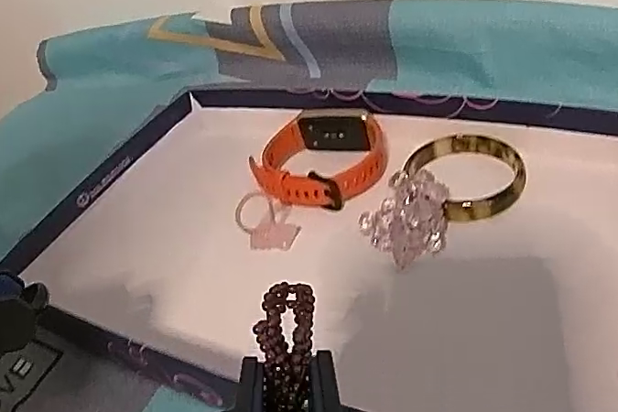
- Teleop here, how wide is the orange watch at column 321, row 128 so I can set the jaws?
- Probably around 7.0 centimetres.
